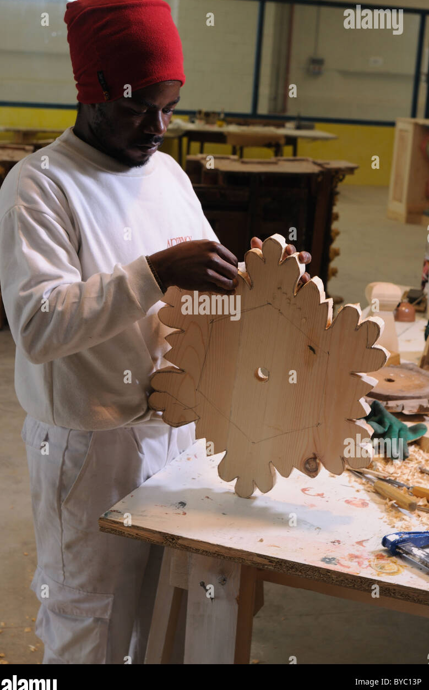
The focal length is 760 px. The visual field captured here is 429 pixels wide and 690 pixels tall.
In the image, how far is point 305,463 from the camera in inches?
59.2

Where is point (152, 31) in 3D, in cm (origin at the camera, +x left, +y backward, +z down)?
(12, -142, -59)

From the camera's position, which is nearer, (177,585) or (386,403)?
(177,585)

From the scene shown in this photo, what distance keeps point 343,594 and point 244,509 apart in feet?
0.80

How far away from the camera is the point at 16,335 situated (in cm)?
136

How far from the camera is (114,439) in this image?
157 cm

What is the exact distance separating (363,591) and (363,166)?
39.0ft

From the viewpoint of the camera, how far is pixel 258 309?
4.89 ft

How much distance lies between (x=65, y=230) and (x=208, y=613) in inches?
30.3

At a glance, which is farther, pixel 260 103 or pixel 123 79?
pixel 260 103

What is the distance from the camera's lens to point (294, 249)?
4.97ft

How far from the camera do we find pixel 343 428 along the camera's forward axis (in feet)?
4.82

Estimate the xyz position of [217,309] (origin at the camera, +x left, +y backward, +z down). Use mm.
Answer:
(-6, -1522, -71)

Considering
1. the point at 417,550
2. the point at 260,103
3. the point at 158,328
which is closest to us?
the point at 417,550

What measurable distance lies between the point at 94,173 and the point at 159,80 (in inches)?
8.6

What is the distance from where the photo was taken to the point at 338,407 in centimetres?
147

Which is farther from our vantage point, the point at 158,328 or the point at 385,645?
the point at 385,645

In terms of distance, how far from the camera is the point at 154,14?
1435mm

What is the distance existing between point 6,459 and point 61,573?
2.04 m

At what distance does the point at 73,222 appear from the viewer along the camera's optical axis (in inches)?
55.7

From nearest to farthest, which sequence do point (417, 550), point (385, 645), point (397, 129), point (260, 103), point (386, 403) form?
point (417, 550), point (386, 403), point (385, 645), point (397, 129), point (260, 103)

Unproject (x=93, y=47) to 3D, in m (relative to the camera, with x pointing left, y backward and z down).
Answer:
(0.23, -1.41, -0.56)

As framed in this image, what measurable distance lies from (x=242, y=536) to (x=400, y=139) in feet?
29.9
